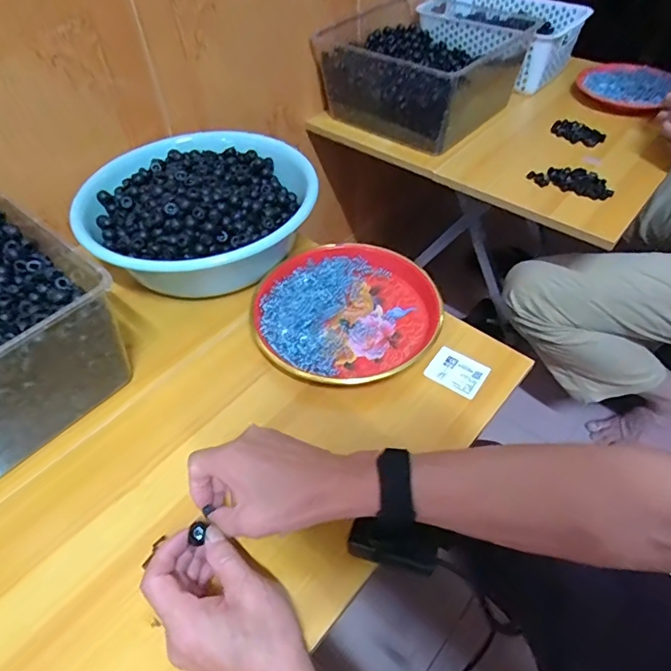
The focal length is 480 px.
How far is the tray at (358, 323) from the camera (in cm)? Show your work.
Endpoints: (251, 314), (443, 314)
Physical size: about 22.7 cm
Apparent size = 443 - 251 = 192 px
Depth = focal length * physical size / apparent size = 480 * 22.7 / 192 = 56.8 cm
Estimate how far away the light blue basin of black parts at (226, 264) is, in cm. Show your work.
Endpoints: (68, 211), (312, 211)
Physical size: about 32.0 cm
Apparent size = 312 - 68 = 244 px
Depth = focal length * physical size / apparent size = 480 * 32.0 / 244 = 63.0 cm
